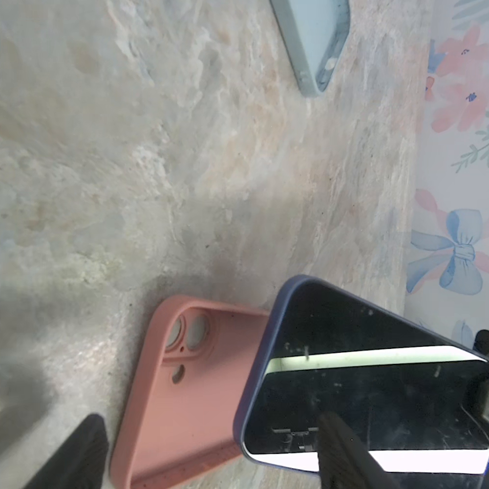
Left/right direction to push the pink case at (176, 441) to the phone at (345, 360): right.
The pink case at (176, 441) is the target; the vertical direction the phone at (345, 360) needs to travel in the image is down.
